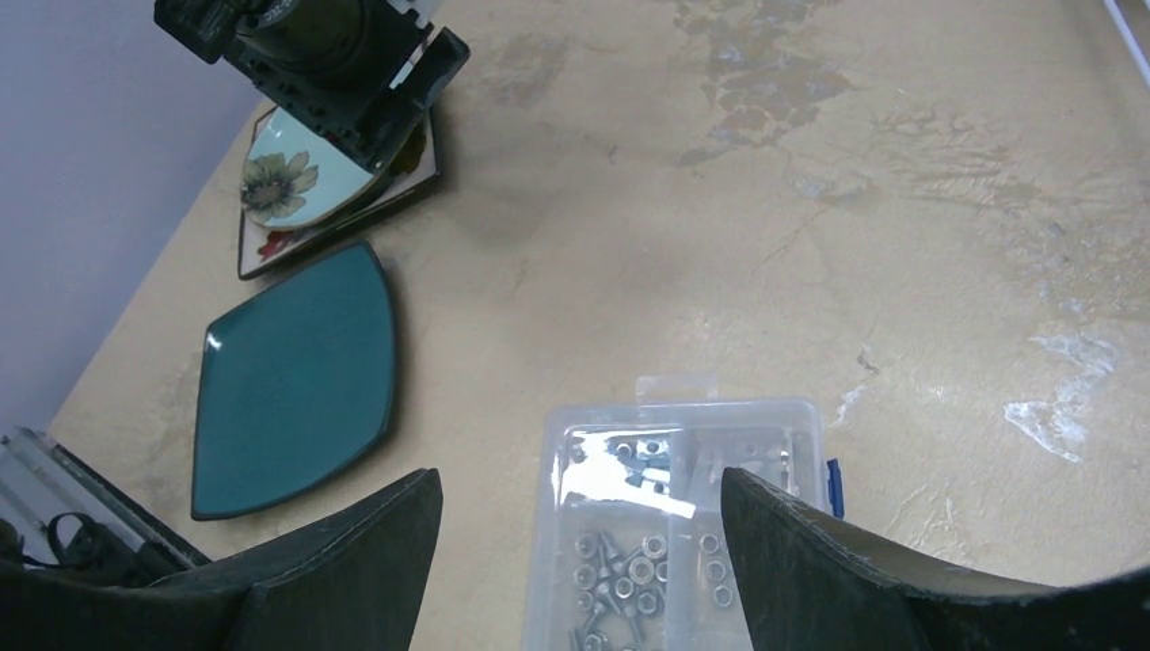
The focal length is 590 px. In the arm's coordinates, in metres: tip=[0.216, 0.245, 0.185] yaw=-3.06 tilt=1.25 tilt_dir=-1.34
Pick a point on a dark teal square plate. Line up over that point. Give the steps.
Dark teal square plate: at (297, 372)
Spot straight below the gripper: (721, 557)
Error right in the picture ≈ -0.290 m
Error up in the picture ≈ 0.141 m
Picture right, in the arm's axes = (cos(yaw), sin(yaw)) = (cos(-3.06), sin(-3.06)) = (-0.997, -0.082)
Picture up, in the arm's axes = (-sin(yaw), cos(yaw)) = (0.082, -0.997)
Move = error right × picture right + error up × picture up = -0.290 × (-0.997, -0.082) + 0.141 × (0.082, -0.997) = (0.301, -0.117) m
Goal = tip + move = (0.216, 0.245) + (0.301, -0.117) = (0.517, 0.128) m
Length of the move = √(0.301² + (-0.117)²) = 0.323 m
Lined up already (within 0.02 m)? 0.323 ≥ 0.02, so no
